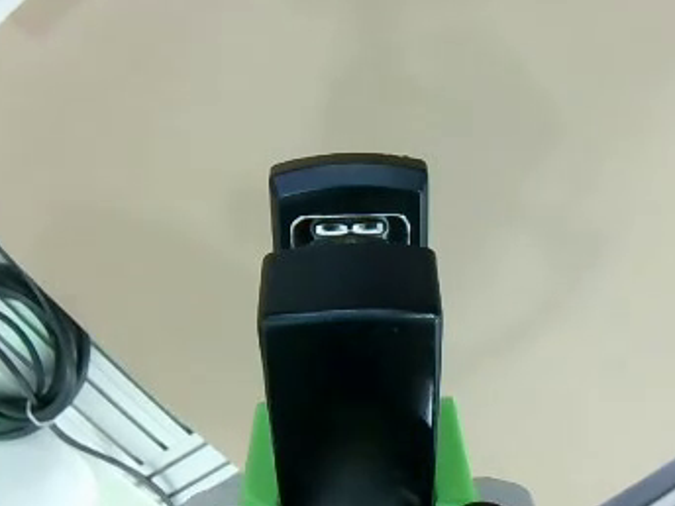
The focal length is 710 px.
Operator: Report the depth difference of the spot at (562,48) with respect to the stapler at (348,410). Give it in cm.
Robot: 23.3 centimetres.
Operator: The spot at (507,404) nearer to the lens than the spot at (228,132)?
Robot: No.
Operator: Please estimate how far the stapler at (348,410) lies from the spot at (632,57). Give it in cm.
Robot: 30.8 centimetres.
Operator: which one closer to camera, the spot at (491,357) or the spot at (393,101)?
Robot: The spot at (393,101).
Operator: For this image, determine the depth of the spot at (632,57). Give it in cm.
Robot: 33.8 centimetres.
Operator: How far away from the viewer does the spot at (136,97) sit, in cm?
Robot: 32.5 centimetres.
